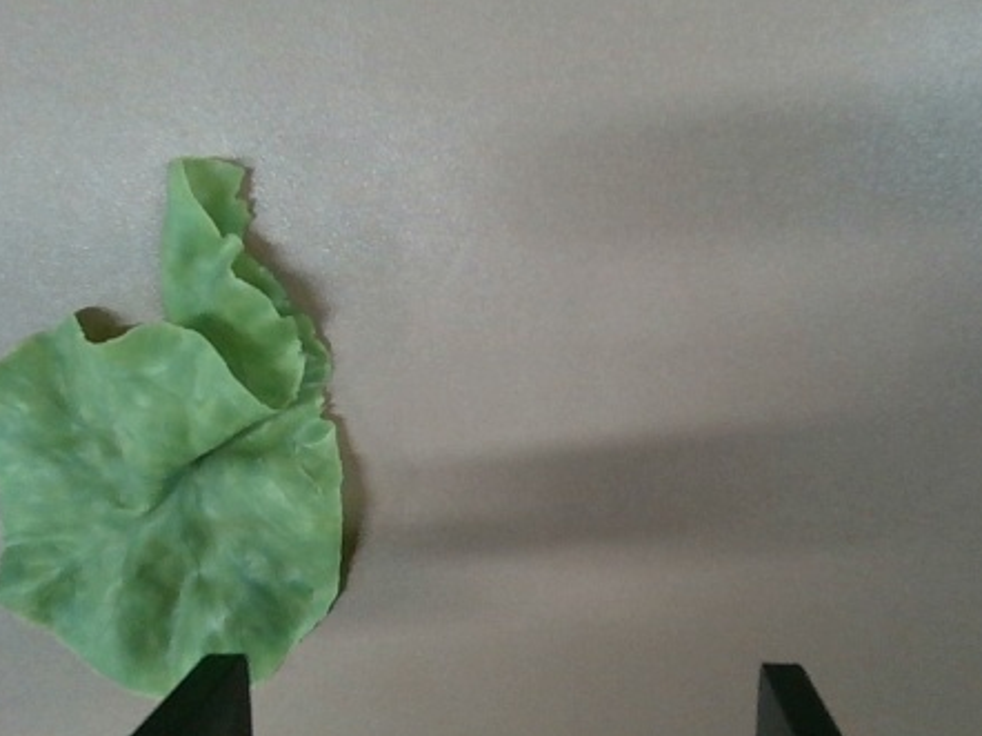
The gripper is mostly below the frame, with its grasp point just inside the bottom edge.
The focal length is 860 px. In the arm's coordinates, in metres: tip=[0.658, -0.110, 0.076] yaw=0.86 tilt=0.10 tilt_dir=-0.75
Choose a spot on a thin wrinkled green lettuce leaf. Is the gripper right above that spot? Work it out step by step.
Thin wrinkled green lettuce leaf: at (165, 463)
Where the gripper would land: (525, 545)
Gap right in the image ~ -0.091 m
Gap up in the image ~ 0.031 m
Image right, in the arm's axes = (cos(yaw), sin(yaw)) = (cos(0.86), sin(0.86)) = (0.652, 0.758)
Image up, in the arm's axes = (-sin(yaw), cos(yaw)) = (-0.758, 0.652)
Move = gap right * image right + gap up * image up = -0.091 * (0.652, 0.758) + 0.031 * (-0.758, 0.652) = (-0.083, -0.049) m
Goal = tip + move = (0.658, -0.110) + (-0.083, -0.049) = (0.575, -0.159) m
Length of the move = sqrt((-0.083)**2 + (-0.049)**2) = 0.096 m
Lined up (within 0.02 m)? 0.096 >= 0.02, so no
